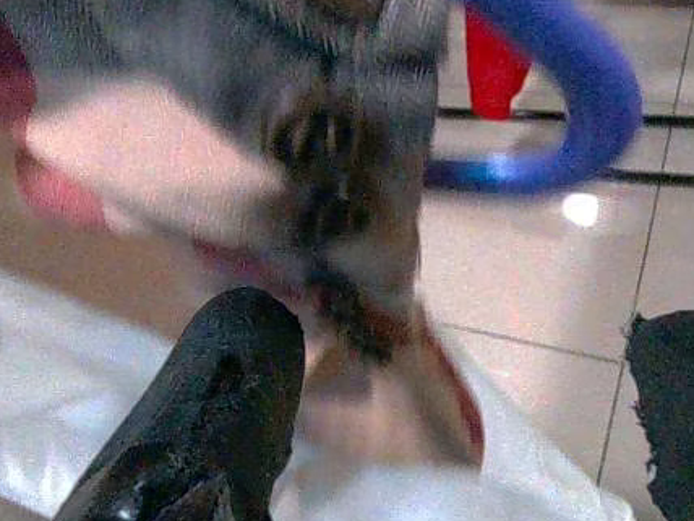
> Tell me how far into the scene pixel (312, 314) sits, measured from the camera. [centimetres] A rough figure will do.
Roughly 11 centimetres.
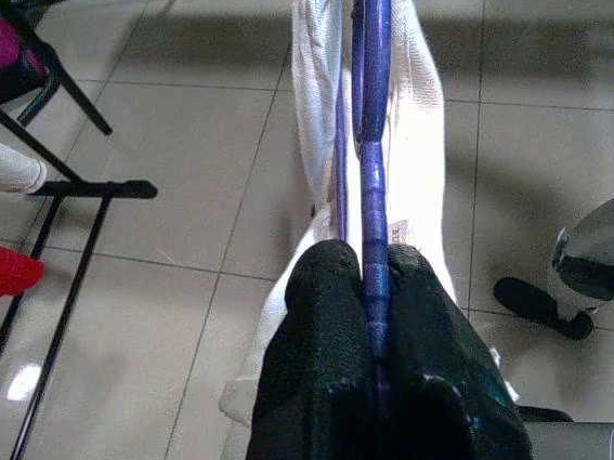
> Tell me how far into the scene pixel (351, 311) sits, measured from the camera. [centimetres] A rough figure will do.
Roughly 7 centimetres.
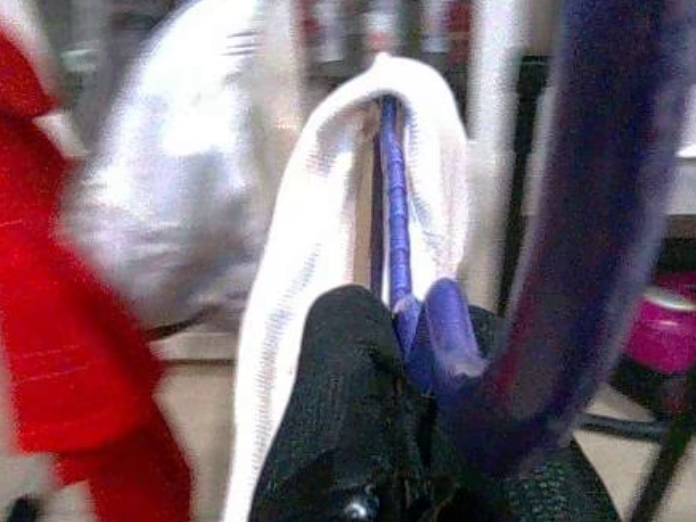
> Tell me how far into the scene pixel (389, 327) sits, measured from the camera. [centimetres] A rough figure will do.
Roughly 8 centimetres.
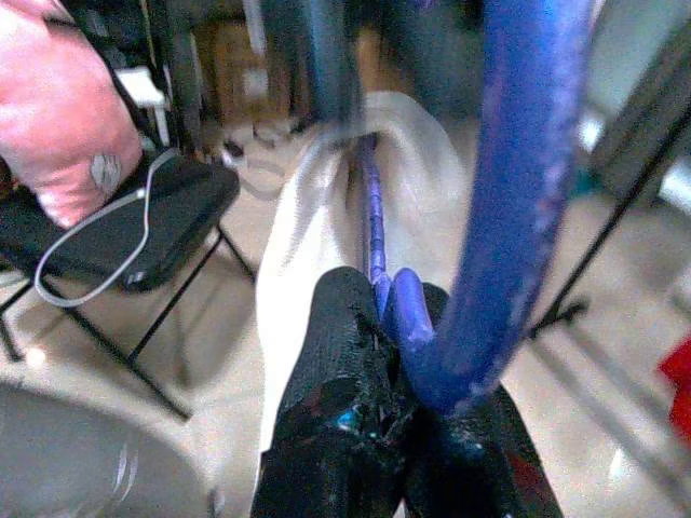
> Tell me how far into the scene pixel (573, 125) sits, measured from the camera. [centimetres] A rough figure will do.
Roughly 5 centimetres.
